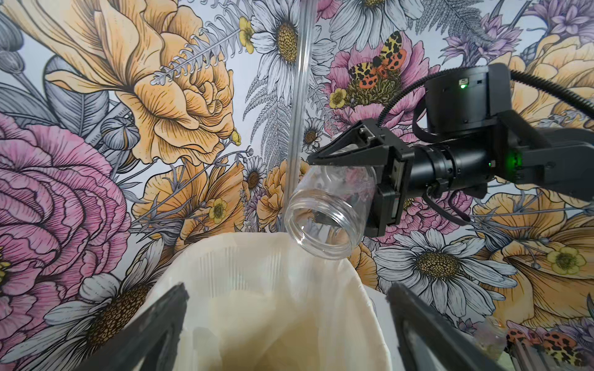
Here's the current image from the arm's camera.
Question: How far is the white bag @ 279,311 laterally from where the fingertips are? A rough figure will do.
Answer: Approximately 2 cm to the left.

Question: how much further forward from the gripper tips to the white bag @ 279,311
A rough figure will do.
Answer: 17 cm forward.

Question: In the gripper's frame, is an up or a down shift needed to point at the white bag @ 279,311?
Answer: It's down.

